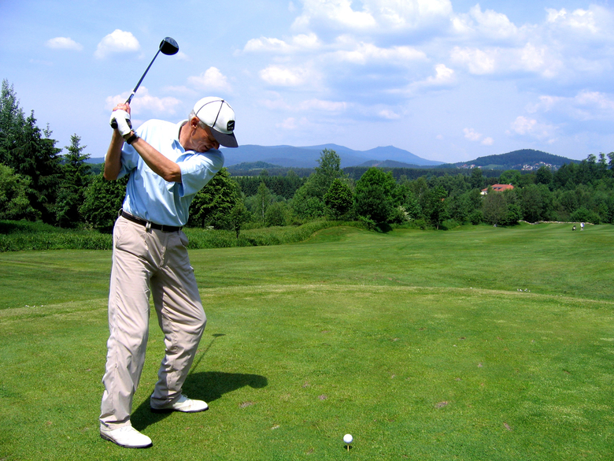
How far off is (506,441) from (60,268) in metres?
23.8

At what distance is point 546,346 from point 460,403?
3091 mm

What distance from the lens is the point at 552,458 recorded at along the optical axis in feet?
12.7

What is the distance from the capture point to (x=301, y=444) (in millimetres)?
3977

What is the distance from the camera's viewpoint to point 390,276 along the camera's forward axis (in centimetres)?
2152

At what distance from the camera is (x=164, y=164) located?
13.1 ft

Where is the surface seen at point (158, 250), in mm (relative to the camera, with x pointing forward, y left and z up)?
(4453, 1416, -188)

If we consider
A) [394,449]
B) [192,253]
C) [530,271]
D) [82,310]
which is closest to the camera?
[394,449]

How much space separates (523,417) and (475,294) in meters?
8.90

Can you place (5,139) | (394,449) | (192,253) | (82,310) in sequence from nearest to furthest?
(394,449), (82,310), (192,253), (5,139)

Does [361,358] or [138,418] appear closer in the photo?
[138,418]

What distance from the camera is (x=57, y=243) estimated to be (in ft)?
130

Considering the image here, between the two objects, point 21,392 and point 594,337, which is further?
point 594,337

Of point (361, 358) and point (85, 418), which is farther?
point (361, 358)

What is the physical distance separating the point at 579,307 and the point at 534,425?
787 cm

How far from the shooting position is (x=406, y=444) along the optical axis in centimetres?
403

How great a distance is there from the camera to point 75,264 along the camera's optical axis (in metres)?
25.5

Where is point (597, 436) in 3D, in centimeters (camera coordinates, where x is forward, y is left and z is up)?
(430, -268, -190)

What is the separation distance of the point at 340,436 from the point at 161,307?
7.12 feet

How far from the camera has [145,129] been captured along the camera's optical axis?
4.50 meters

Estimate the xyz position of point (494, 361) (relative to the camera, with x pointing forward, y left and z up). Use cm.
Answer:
(642, -258, -180)

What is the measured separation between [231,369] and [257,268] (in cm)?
1832

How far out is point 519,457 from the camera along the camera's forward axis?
12.7ft
